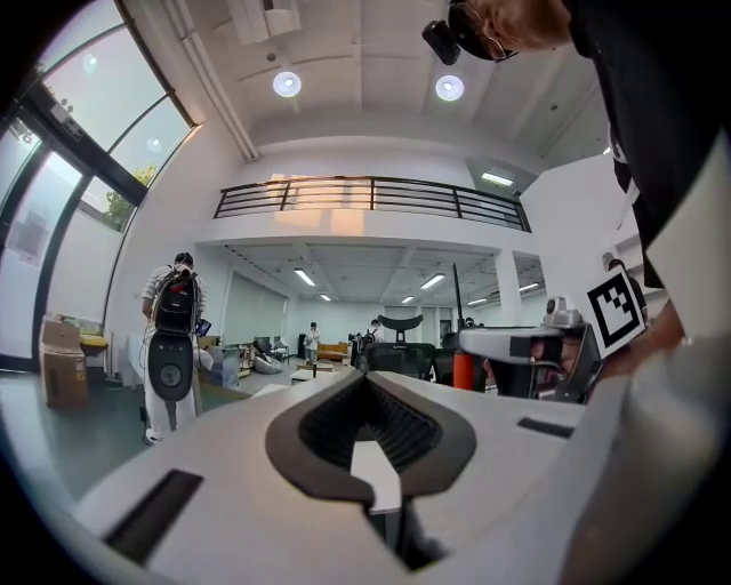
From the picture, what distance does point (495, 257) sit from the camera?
2533 millimetres

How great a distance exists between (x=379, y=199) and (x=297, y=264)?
8.172ft

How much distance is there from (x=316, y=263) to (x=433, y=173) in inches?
124.85

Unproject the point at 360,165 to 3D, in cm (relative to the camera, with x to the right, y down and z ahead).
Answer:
(-8.4, -246.7, 300.1)

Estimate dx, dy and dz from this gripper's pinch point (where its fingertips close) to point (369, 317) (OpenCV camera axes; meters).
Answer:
(0.171, 0.976, 6.096)

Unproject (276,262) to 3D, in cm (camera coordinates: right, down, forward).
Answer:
(-214.2, -65.3, 393.0)

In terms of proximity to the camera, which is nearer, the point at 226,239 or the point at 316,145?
the point at 226,239

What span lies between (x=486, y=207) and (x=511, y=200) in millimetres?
844

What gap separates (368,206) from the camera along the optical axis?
270.0 centimetres

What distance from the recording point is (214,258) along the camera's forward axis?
9.418ft

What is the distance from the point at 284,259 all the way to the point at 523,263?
220.90 inches

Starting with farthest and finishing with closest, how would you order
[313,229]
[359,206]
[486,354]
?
[359,206] → [313,229] → [486,354]

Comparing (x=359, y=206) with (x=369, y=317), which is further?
(x=369, y=317)

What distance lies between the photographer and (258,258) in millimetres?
3762

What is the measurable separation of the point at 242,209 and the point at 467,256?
14.935 ft

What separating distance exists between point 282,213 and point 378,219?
148.0 centimetres

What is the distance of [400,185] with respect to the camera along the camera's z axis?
9.203 feet

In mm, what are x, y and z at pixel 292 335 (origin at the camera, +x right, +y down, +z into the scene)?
(-2642, 1721, 5981)

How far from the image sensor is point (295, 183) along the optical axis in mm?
2816

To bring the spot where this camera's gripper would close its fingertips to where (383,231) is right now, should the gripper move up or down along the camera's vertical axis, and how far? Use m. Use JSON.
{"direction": "up", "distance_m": 0.858}

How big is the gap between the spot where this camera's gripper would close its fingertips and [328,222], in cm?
251.8

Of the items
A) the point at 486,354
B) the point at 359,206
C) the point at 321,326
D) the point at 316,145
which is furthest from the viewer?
the point at 321,326

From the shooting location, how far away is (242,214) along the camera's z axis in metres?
2.680

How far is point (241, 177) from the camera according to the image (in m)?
2.943

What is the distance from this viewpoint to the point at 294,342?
5945 millimetres

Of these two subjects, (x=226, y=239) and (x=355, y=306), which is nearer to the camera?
(x=226, y=239)

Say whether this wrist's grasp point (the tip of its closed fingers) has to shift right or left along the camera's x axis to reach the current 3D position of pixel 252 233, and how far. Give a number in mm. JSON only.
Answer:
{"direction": "left", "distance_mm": 1744}
